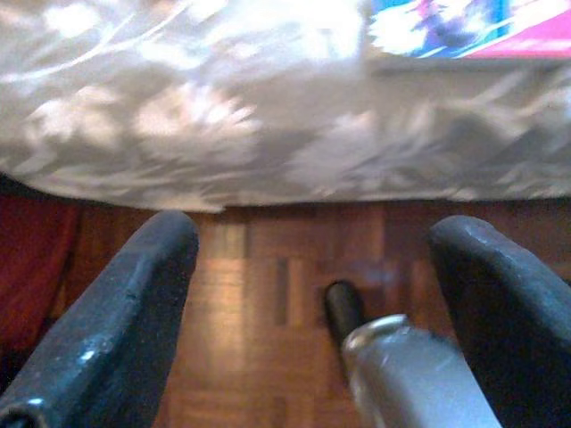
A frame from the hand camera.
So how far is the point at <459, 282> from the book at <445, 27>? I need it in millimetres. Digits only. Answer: 218
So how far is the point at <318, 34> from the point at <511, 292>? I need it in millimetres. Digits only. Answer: 237
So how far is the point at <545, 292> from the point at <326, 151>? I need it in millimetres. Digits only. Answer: 253
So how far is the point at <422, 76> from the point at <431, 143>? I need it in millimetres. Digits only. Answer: 60
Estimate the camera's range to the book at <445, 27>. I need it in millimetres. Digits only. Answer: 240
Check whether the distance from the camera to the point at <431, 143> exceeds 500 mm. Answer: no
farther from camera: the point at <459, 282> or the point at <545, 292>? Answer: point at <459, 282>
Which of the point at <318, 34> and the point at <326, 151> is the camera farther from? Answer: point at <326, 151>
